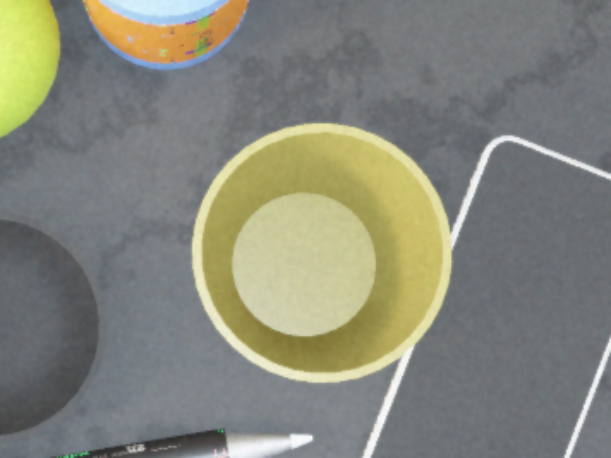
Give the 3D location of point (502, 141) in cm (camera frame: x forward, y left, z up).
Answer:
(67.1, -7.6, 3.4)

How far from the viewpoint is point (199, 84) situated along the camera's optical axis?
672 mm

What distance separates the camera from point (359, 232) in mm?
669

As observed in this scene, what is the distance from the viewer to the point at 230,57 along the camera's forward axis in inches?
26.54

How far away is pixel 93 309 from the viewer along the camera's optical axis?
2.107ft

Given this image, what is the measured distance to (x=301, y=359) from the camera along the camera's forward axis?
1.989ft

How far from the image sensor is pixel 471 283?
0.666 m

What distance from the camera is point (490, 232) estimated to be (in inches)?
26.31

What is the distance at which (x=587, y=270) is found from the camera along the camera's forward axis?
0.670m

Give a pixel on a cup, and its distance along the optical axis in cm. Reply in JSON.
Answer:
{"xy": [321, 253], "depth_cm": 66.7}

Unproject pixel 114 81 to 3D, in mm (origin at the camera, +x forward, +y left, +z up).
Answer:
(670, 75, 58)
